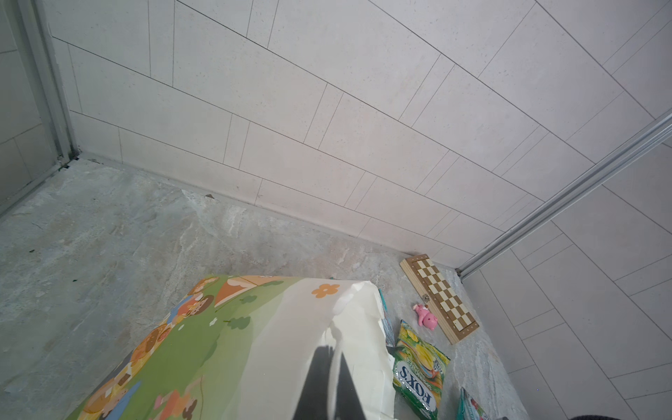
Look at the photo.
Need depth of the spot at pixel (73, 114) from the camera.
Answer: about 470 mm
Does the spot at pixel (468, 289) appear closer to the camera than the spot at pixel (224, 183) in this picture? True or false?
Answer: false
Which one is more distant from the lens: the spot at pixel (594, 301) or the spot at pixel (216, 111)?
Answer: the spot at pixel (594, 301)
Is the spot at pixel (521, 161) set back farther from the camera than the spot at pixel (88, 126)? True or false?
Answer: true
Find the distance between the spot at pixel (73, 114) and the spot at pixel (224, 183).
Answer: about 299 mm
